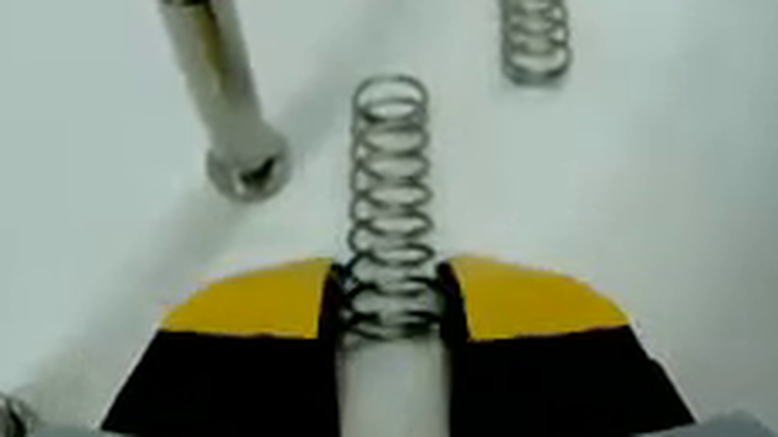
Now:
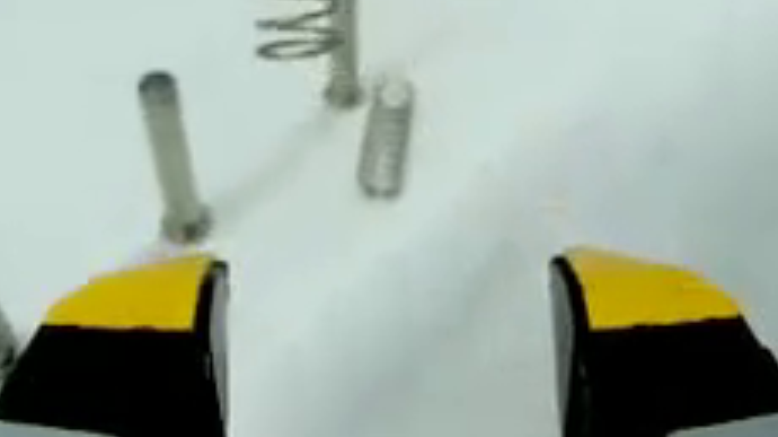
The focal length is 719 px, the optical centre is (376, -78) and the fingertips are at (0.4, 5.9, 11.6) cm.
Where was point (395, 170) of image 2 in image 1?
[549, 41]
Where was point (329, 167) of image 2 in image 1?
[446, 30]
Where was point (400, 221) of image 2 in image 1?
[574, 124]
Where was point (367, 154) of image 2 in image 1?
[507, 21]
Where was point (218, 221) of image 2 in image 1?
[295, 151]
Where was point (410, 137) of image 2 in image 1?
out of view
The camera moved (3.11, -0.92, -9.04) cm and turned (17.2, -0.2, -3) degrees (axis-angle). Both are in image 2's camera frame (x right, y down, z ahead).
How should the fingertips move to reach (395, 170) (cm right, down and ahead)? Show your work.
In image 1: (549, 41)
Lens distortion: small
Without the rotation = (549, 41) rotated by (-17.2, 0.2, 3) degrees = (557, 293)
Parallax in x = 557 − 395 = 162 px
Pixels from centre = 557 − 376 = 181 px
Depth = (focal length × move right − pixels from centre × move ahead) / parallax = (719 × 3.11 − 181 × (-9.04)) / 162 = (2236.09 − (-1636.24)) / 162 = 3872.33 / 162 = 23.9 cm
Right of the camera ≈ 0.7 cm
Down from the camera ≈ 8.6 cm
Offset = (right, down, depth) − fingertips = (0.7, 8.6, 23.9) − (0.4, 5.9, 11.6) = (0.3, 2.7, 12.3) cm
Between the fingers? no
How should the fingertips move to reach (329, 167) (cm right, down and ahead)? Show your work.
In image 1: (446, 30)
Lens distortion: too large to triangulate
Depth ≈ 24.0 cm
Right of the camera ≈ -1.6 cm
Down from the camera ≈ 8.5 cm
Offset = (right, down, depth) − fingertips = (-1.6, 8.5, 24.0) − (0.4, 5.9, 11.6) = (-2.0, 2.6, 12.4) cm
Between the fingers? no
